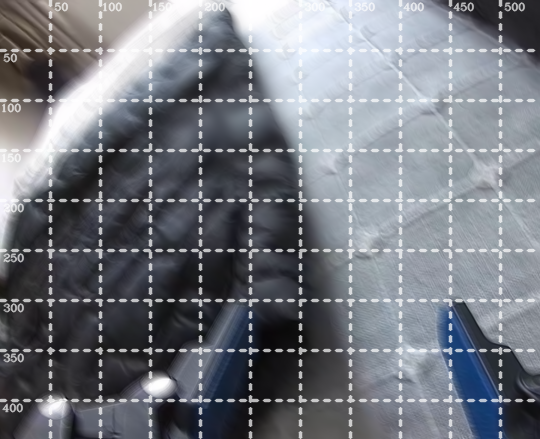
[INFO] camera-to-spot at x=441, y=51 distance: 24.1 cm
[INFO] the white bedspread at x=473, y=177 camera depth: 17.2 cm
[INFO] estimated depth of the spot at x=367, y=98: 26.8 cm
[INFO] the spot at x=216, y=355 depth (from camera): 9.5 cm
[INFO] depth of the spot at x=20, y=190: 113.3 cm
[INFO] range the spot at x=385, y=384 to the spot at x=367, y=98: 20.2 cm
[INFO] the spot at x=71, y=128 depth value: 102.5 cm
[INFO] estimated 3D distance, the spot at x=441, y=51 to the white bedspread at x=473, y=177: 12.5 cm
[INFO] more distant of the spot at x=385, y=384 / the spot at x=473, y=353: The spot at x=385, y=384
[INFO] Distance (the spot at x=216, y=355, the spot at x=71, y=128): 114.0 cm
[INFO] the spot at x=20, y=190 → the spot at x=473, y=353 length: 140.5 cm
